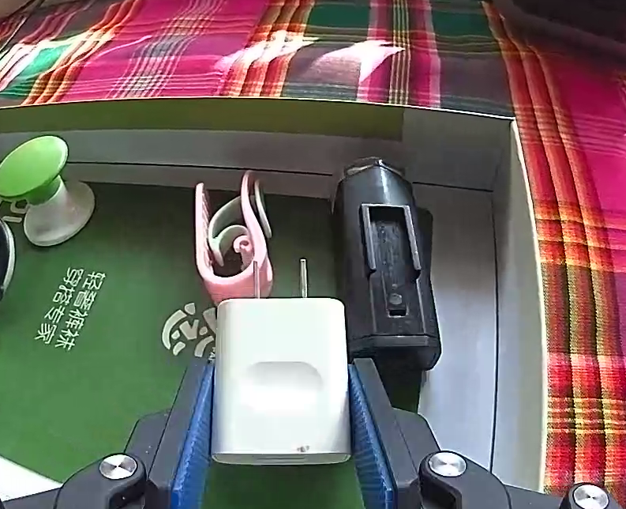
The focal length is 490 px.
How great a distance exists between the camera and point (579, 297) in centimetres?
14.9

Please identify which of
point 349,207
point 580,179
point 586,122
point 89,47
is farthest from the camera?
point 89,47

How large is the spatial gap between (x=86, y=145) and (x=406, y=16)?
20.3cm

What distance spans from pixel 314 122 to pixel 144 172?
7.5 centimetres

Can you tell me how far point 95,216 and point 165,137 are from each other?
43 mm

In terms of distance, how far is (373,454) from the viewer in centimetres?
8.3

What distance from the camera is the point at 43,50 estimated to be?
0.957 ft

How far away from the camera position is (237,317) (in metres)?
0.121

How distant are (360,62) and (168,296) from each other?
0.502 ft

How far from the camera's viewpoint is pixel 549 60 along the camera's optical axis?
237 mm

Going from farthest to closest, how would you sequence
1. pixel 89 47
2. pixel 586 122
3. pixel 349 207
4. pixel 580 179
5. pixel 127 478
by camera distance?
pixel 89 47 > pixel 586 122 > pixel 580 179 > pixel 349 207 > pixel 127 478

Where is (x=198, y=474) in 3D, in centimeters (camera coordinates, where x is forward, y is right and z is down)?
(8.7, -2.2, 4.3)

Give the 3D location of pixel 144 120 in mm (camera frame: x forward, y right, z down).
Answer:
(176, -65, -52)

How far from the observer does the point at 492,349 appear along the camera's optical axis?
5.48 inches

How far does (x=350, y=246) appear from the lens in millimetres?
140

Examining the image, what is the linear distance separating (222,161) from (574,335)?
0.143 m

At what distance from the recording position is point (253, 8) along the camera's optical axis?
11.49 inches

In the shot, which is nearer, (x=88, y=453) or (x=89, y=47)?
(x=88, y=453)

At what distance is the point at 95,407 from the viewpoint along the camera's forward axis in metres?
0.135

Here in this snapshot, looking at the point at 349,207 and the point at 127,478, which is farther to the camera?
the point at 349,207

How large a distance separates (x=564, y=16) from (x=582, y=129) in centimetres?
8.4

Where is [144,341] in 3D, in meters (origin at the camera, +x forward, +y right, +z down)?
(0.149, -0.054, 0.028)

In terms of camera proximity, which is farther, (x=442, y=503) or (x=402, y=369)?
(x=402, y=369)
